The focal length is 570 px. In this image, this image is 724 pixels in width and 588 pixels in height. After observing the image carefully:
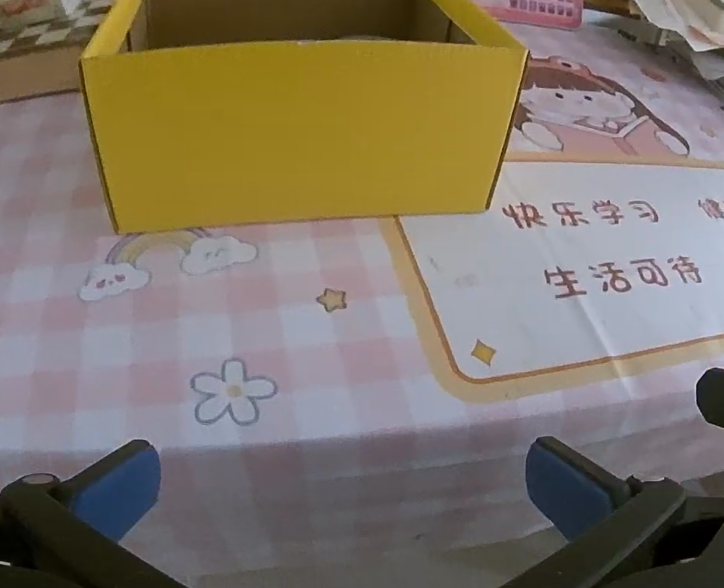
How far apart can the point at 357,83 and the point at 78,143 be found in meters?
0.247

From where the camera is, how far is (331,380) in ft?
0.883

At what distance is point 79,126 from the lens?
0.412m

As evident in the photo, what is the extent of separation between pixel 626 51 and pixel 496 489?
674 mm

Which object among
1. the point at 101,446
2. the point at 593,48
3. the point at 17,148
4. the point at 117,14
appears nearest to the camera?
the point at 101,446

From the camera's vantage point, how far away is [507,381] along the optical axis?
0.914ft

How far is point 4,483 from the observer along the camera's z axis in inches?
8.82

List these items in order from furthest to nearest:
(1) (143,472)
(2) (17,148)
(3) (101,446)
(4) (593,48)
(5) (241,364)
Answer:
(4) (593,48) > (2) (17,148) > (5) (241,364) > (3) (101,446) > (1) (143,472)

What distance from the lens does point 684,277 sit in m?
0.352

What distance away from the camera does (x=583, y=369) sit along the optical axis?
0.945 feet

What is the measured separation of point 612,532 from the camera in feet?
0.245

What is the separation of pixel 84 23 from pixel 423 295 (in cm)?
42.9

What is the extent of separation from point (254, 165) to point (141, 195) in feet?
0.227

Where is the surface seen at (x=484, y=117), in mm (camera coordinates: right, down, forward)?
(71, -103, 314)

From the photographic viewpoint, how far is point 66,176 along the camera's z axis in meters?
0.364

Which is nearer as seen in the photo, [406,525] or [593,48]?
[406,525]

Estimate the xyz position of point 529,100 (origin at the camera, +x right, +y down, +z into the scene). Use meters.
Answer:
(0.162, -0.187, 0.508)

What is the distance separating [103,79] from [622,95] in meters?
0.534

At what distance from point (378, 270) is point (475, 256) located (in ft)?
0.208

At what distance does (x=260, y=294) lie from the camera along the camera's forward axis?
30.3 cm

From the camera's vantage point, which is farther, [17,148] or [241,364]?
[17,148]

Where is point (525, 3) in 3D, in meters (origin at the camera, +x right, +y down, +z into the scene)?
(0.225, -0.396, 0.676)

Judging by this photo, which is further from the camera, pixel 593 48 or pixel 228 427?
pixel 593 48
